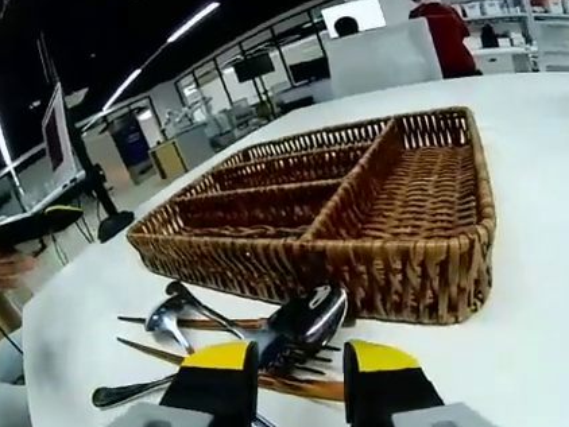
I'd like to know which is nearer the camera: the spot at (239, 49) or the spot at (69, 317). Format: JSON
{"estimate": "spot at (69, 317)"}
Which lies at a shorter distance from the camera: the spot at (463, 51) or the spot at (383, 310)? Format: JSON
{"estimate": "spot at (383, 310)"}
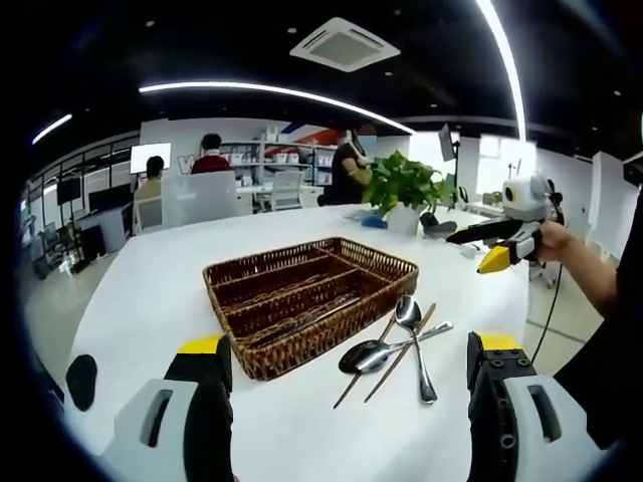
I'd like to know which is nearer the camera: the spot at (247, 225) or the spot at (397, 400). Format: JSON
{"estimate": "spot at (397, 400)"}
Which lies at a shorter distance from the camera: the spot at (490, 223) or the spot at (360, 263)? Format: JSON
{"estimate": "spot at (490, 223)"}
